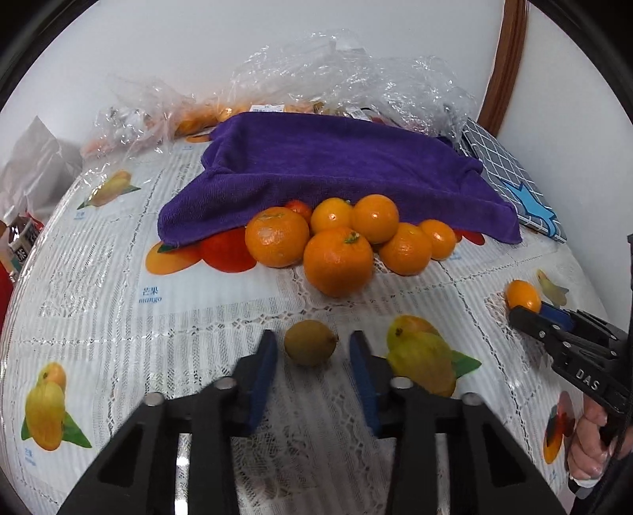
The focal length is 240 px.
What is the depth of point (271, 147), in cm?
26.9
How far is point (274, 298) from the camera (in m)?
0.143
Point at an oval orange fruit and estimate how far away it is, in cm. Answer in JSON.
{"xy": [337, 256], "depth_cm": 12.9}
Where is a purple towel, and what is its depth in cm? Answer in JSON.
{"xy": [262, 159], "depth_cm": 24.6}
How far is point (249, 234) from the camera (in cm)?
14.6
